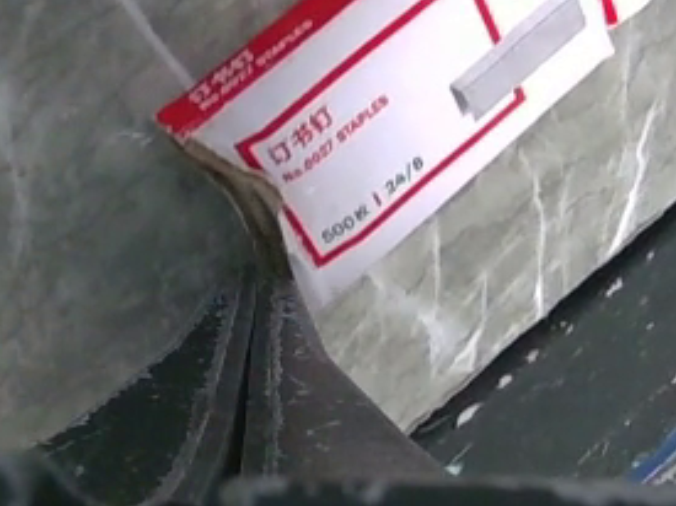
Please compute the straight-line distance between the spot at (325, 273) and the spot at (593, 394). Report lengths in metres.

Roughly 0.098 m in a straight line.

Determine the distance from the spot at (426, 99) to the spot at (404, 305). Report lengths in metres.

Roughly 0.047 m.

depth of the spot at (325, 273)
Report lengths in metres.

Approximately 0.145 m.

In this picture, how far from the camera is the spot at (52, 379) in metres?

Looks like 0.142 m.

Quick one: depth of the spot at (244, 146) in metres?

Depth: 0.131 m.

